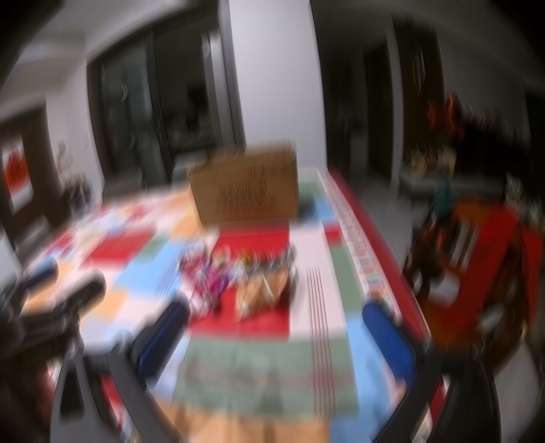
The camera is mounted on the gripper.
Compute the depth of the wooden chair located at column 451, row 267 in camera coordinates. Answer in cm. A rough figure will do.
41 cm
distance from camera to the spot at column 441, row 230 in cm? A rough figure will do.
44 cm
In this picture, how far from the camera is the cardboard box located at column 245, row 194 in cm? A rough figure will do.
43 cm
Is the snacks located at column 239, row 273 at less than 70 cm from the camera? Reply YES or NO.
YES
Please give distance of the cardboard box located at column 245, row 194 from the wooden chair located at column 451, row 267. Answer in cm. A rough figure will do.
56 cm
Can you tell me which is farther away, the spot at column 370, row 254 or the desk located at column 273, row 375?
the spot at column 370, row 254
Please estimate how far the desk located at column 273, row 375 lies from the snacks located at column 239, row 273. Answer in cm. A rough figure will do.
17 cm
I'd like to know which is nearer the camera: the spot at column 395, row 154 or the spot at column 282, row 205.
the spot at column 282, row 205
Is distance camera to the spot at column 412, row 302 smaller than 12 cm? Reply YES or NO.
NO
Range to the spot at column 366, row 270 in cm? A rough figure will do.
32 cm
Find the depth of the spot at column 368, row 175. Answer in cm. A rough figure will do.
301 cm
